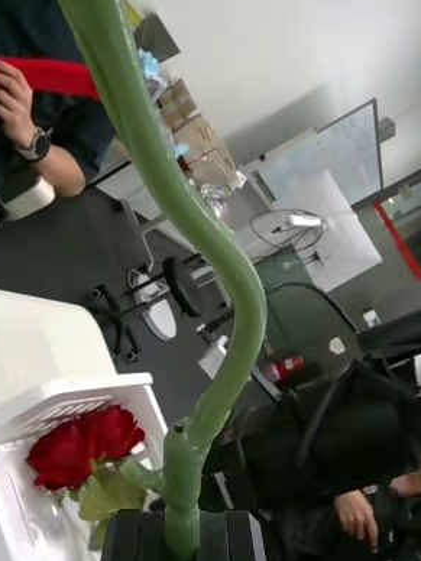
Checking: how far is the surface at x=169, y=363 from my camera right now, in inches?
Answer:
Approximately 137 in
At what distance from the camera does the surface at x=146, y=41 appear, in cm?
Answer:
Approximately 241 cm
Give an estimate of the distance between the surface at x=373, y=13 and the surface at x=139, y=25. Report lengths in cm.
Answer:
Approximately 159 cm
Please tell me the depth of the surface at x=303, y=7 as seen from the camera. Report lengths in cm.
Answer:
Approximately 294 cm
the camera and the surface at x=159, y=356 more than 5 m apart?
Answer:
No
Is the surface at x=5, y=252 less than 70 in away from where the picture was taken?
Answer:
No
